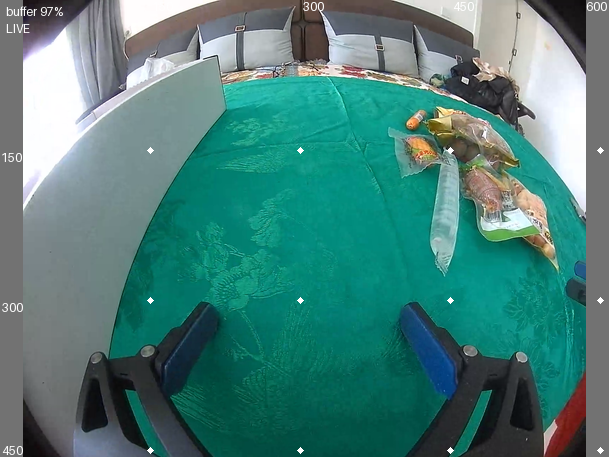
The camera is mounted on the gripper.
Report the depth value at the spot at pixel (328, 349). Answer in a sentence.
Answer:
Its depth is about 101 mm.
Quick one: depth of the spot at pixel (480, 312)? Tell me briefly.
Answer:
105 mm, roughly.
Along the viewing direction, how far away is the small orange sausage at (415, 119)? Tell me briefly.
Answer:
Roughly 244 mm.
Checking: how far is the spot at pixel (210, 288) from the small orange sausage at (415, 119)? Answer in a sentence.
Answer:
I get 319 mm.
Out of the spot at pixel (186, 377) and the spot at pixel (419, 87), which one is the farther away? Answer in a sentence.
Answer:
The spot at pixel (419, 87) is farther.
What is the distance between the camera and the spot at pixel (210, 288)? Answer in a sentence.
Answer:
It's about 121 mm away.
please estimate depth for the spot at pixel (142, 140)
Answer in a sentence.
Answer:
It's roughly 126 mm from the lens.
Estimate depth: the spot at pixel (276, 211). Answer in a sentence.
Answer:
The camera is 156 mm from the spot at pixel (276, 211).
